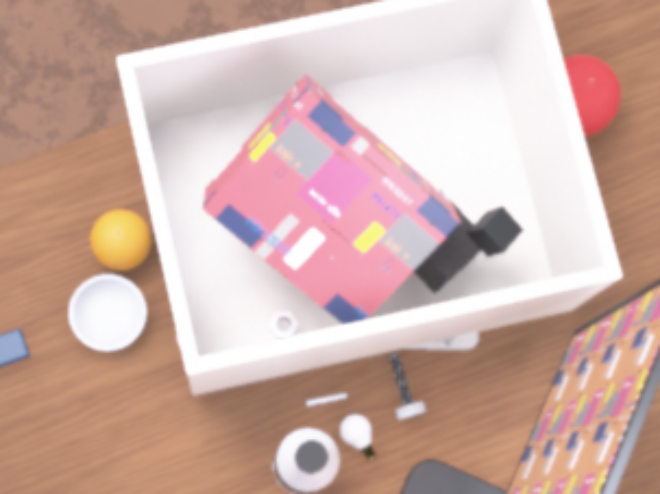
Is the bottle at pixel x=306, y=462 farther from the camera than the bowl at pixel x=107, y=312? Reply YES or NO. Answer: NO
How much distance separates the camera from pixel x=454, y=72 in m? Answer: Its depth is about 1.38 m.
Estimate the distance between the camera and pixel x=184, y=81. (Unit: m) Answer: 1.25 m.
Depth reading at pixel x=92, y=112 in m? Answer: Maybe 2.00 m.
How far into the scene is pixel x=327, y=72, counting from the camera in m? Answer: Estimated at 1.33 m.
the depth at pixel x=297, y=238 in m? Answer: It's roughly 1.18 m from the lens.
